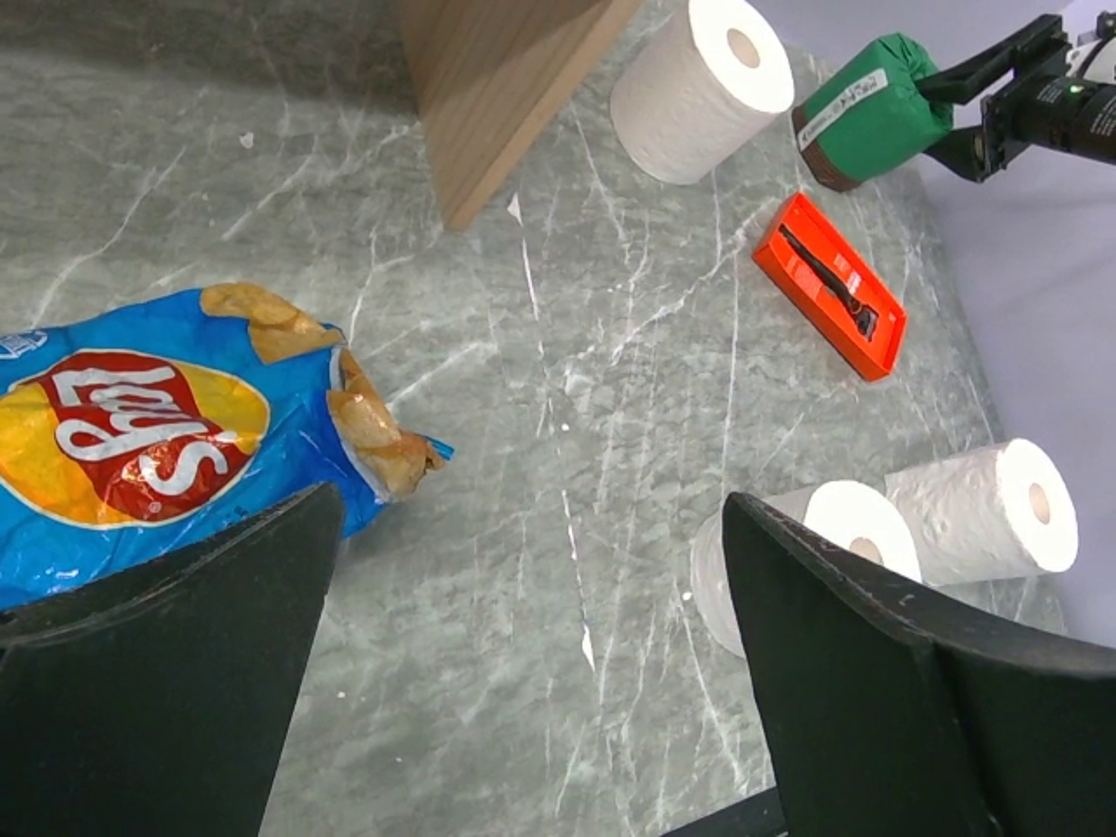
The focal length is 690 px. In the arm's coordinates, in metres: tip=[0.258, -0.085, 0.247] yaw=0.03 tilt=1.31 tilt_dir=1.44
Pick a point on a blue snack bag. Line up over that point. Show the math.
Blue snack bag: at (161, 419)
Where the gripper would land: (301, 608)
Error right in the image: about -0.077 m
Error up in the image: about 0.057 m
Image right, in the arm's axes = (cos(yaw), sin(yaw)) = (cos(0.03), sin(0.03)) = (1.000, 0.030)
Image up, in the arm's axes = (-sin(yaw), cos(yaw)) = (-0.030, 1.000)
Move = error right * image right + error up * image up = -0.077 * (1.000, 0.030) + 0.057 * (-0.030, 1.000) = (-0.079, 0.055) m
Target = tip + move = (0.258, -0.085) + (-0.079, 0.055) = (0.179, -0.030) m
Distance to move = sqrt((-0.079)^2 + 0.055^2) = 0.096 m
Lined up before the move (within 0.02 m)? 0.096 >= 0.02, so no
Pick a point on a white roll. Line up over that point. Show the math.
White roll: at (710, 82)
Where the gripper would land: (301, 608)
Error right in the image: about 0.208 m
Error up in the image: about 0.375 m
Image right, in the arm's axes = (cos(yaw), sin(yaw)) = (cos(0.03), sin(0.03)) = (1.000, 0.030)
Image up, in the arm's axes = (-sin(yaw), cos(yaw)) = (-0.030, 1.000)
Move = error right * image right + error up * image up = 0.208 * (1.000, 0.030) + 0.375 * (-0.030, 1.000) = (0.197, 0.381) m
Target = tip + move = (0.258, -0.085) + (0.197, 0.381) = (0.455, 0.296) m
Distance to move = sqrt(0.197^2 + 0.381^2) = 0.429 m
Lined up before the move (within 0.02 m)? 0.429 >= 0.02, so no
